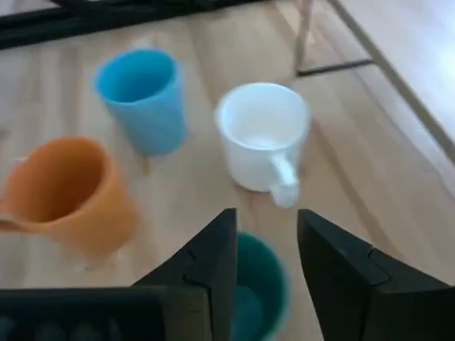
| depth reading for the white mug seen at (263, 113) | 32.2 centimeters |
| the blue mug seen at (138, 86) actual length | 11.8 centimeters |
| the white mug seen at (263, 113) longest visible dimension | 11.1 centimeters |
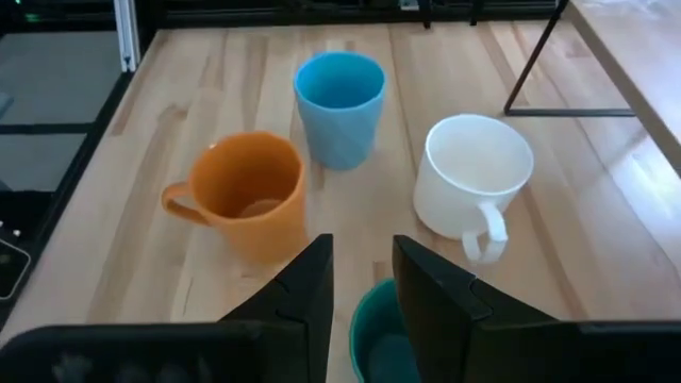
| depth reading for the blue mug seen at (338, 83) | 36.3 centimeters |
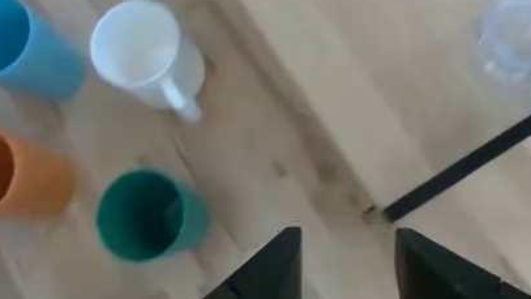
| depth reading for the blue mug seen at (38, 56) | 40.6 centimeters |
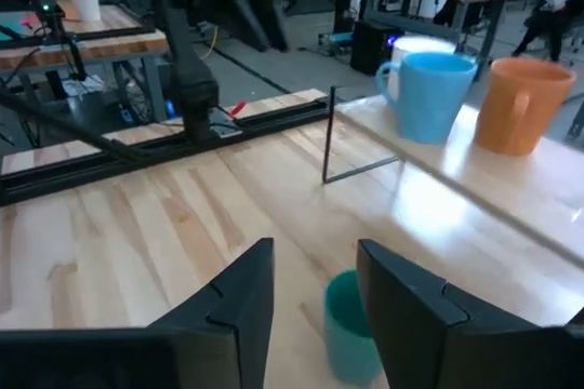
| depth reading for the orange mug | 37.1 centimeters |
